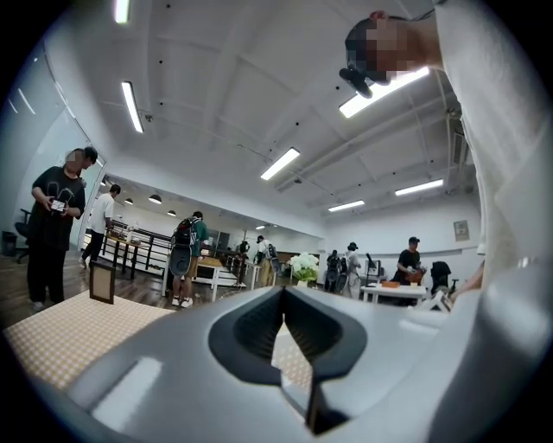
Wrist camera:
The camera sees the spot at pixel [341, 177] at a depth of 3.31 metres.
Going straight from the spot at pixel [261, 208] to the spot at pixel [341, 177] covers 2.52 metres.
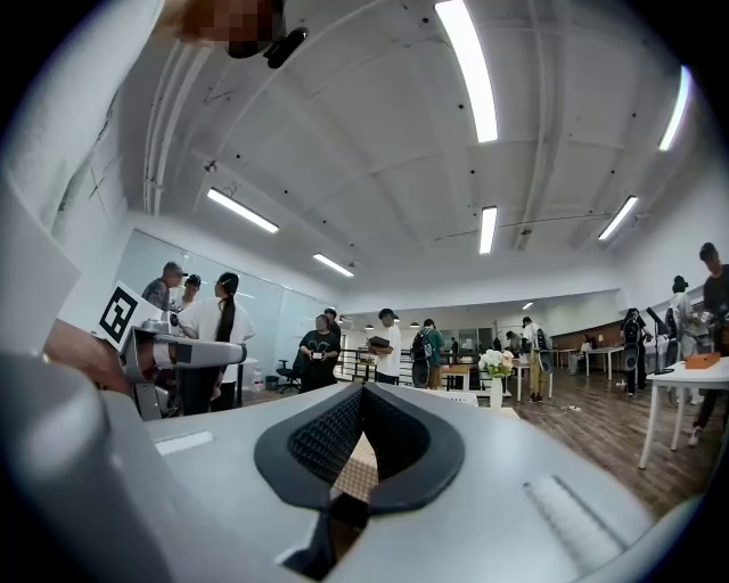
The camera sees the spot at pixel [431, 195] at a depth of 2.65 metres.
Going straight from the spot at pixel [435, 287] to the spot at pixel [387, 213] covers 2.12 metres.
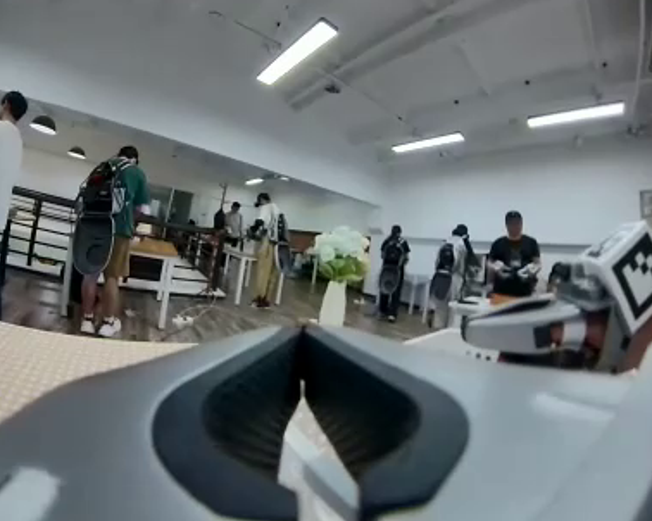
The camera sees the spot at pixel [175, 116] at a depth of 2.68 metres.
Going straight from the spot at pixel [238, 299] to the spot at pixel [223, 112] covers 2.64 metres.
